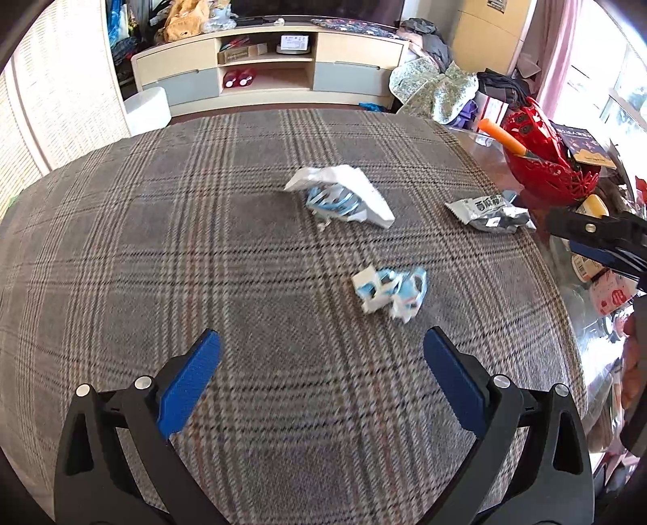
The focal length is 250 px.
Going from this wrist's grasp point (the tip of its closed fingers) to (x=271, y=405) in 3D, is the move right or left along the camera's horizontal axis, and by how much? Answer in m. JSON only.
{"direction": "left", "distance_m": 0.034}

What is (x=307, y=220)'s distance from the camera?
0.219 m

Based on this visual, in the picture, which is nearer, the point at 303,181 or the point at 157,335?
the point at 157,335

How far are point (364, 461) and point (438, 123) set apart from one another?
1.628ft

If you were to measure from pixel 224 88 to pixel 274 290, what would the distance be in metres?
1.453

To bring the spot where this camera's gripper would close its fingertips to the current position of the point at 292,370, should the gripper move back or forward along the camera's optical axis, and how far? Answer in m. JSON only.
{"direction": "forward", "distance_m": 0.021}

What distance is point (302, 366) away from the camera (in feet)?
0.502

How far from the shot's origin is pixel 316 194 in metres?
0.201

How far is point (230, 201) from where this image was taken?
8.77 inches

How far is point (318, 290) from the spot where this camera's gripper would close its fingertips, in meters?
0.055

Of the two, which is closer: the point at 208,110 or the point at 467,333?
the point at 467,333

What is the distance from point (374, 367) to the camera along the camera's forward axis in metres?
0.157

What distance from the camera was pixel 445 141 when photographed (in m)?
0.344

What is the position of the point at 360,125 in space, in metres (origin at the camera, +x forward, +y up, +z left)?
(0.328, 0.200, -0.054)

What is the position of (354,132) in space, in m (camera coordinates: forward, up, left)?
(0.315, 0.180, -0.043)

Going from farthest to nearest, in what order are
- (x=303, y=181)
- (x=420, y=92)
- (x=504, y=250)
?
1. (x=420, y=92)
2. (x=504, y=250)
3. (x=303, y=181)

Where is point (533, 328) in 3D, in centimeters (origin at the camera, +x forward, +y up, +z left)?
(18.0, -7.0, -21.4)

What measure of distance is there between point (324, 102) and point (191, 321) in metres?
1.418

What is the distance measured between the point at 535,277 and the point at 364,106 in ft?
4.512

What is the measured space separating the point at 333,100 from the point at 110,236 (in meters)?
1.380

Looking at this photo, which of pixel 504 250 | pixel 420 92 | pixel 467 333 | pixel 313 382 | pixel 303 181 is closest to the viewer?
pixel 313 382

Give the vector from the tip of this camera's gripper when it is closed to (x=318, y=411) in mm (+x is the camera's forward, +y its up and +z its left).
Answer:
(8, -62, 3)

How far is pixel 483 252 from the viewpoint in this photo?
0.731 feet

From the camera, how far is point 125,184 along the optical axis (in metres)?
0.228

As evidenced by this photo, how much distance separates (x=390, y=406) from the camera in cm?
14.3

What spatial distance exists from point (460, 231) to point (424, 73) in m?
1.465
